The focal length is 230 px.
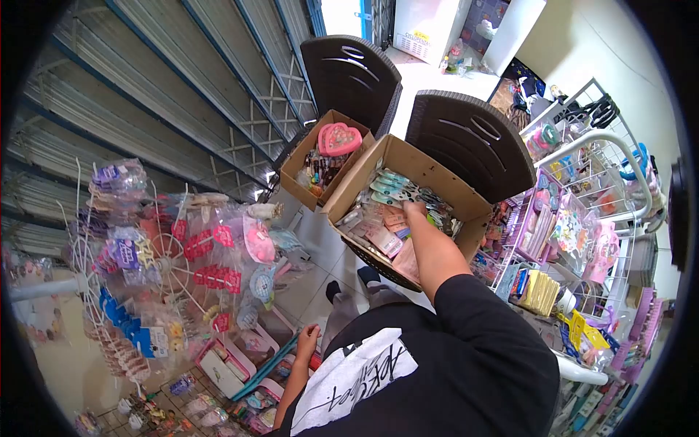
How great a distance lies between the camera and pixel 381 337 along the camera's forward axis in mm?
354

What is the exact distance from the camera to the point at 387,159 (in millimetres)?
790

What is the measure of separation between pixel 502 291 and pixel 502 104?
1740 millimetres

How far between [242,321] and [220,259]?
0.160 m

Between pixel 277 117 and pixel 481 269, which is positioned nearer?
pixel 481 269

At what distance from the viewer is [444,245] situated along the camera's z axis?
1.273ft

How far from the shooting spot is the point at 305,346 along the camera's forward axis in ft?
1.824

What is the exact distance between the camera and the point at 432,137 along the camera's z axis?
0.600 m

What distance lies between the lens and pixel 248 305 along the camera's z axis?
0.466 m

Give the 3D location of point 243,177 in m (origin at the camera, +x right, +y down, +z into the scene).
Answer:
(-0.548, -0.197, 1.120)

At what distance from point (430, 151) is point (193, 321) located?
2.560 feet

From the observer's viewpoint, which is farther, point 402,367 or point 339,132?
point 339,132

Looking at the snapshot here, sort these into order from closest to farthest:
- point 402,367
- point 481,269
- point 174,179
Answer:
point 402,367 < point 174,179 < point 481,269

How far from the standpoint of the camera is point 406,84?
1.566 m

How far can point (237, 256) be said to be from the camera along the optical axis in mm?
419

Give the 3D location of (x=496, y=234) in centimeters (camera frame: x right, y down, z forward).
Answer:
(54.5, 7.6, 67.0)

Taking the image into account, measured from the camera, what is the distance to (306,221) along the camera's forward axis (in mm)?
1397

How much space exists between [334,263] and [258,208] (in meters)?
0.789

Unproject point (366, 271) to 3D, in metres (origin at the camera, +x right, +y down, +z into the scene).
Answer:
(0.138, 0.359, 1.353)

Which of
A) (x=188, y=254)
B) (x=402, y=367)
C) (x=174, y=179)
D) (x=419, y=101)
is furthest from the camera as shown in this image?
(x=174, y=179)

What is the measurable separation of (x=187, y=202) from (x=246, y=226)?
156 mm

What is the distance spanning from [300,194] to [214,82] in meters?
0.596

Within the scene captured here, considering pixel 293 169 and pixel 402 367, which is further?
pixel 293 169
